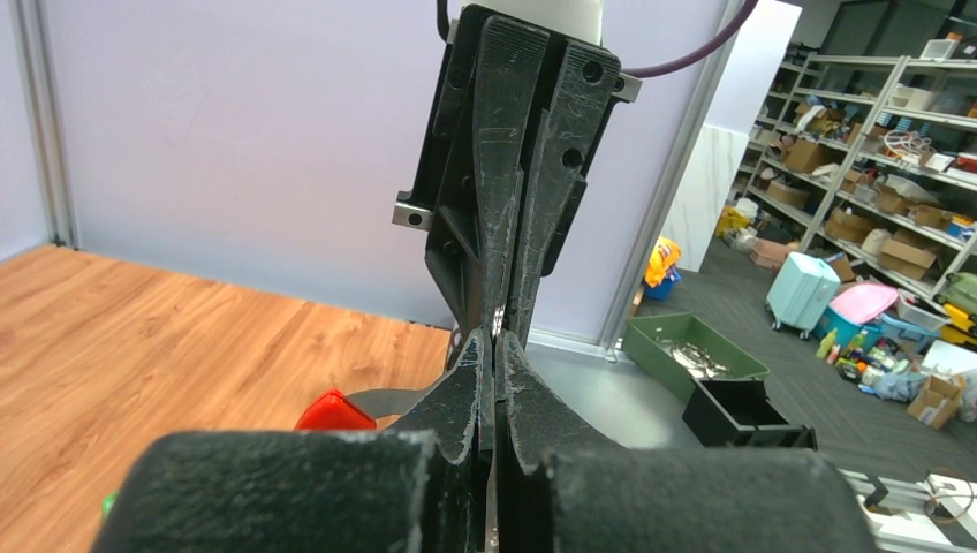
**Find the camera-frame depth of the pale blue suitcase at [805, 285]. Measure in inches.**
131.8 in

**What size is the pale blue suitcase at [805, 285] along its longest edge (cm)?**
50.6 cm

